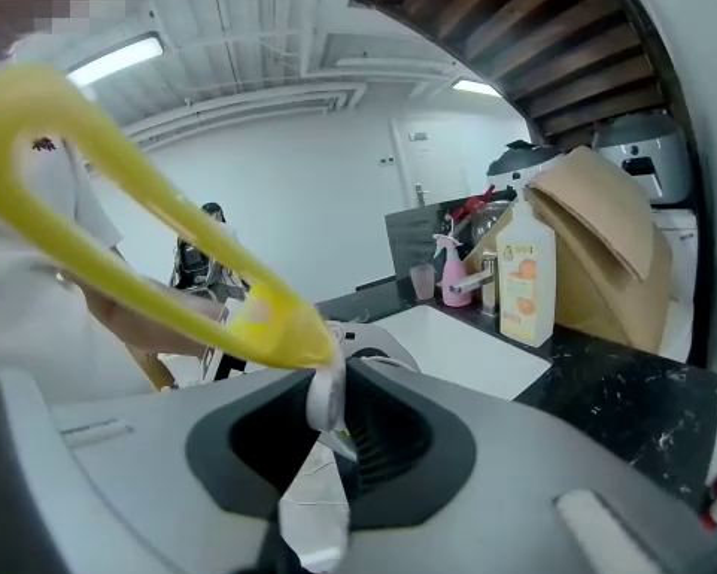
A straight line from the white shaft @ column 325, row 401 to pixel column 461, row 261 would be 0.63 m long.
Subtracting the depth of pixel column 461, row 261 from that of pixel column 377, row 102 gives 1.66 m.
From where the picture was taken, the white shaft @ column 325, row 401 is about 0.09 m away.
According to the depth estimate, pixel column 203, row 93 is 1.49 m from the camera.
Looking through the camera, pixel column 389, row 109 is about 2.35 m away.
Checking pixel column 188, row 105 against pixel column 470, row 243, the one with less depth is pixel column 470, row 243.
